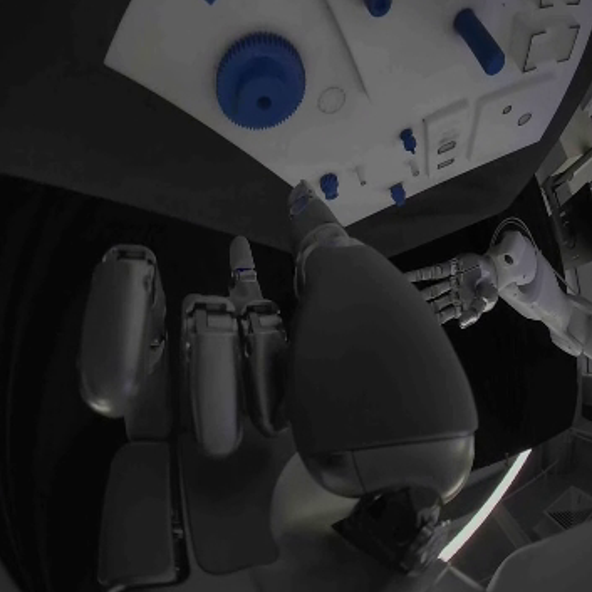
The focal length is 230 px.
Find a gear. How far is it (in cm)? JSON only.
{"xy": [259, 77], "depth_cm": 11.5}
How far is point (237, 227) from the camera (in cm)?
33.3
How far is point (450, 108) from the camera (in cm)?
17.4
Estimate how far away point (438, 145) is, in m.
0.220
